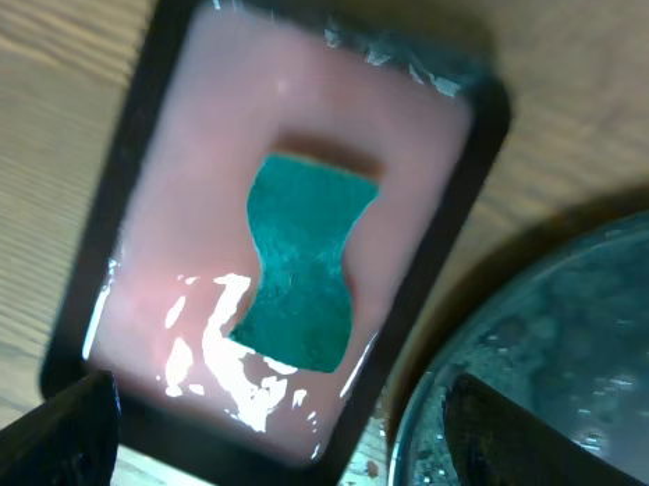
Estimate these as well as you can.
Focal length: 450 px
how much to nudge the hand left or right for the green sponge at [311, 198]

Right: 0.6 inches

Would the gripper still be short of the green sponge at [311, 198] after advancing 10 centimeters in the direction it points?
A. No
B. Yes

B. Yes

